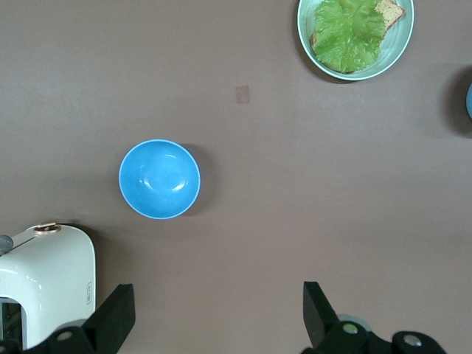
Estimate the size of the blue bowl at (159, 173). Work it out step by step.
True size: about 13.6 cm
Edges: (119, 179), (200, 179)
Size in the image = 200 - 119 = 81 px
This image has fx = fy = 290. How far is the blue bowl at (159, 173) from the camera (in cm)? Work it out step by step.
Distance = focal length * true size / size in the image = 290 * 13.6 / 81 = 48.7 cm
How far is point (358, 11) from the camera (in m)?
0.461
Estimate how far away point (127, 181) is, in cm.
48.7
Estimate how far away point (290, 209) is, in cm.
54.5
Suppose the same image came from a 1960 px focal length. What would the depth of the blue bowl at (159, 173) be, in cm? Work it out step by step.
Distance = focal length * true size / size in the image = 1960 * 13.6 / 81 = 329.1 cm
